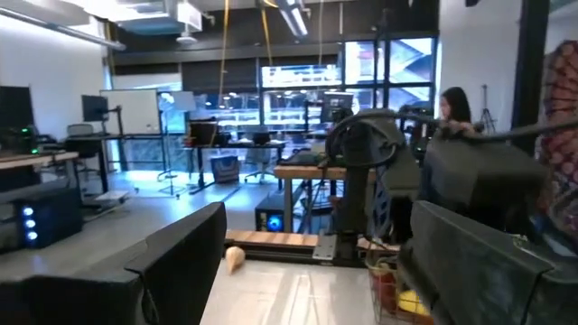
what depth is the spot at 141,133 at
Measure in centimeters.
464.6 centimeters.
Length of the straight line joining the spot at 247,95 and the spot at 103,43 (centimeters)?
239.5 centimeters.
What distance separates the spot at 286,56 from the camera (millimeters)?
4538 millimeters.
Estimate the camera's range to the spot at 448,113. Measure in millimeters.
2306 millimeters.
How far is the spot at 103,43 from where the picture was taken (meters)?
4.541 meters.
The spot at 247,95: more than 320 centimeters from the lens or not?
Yes.
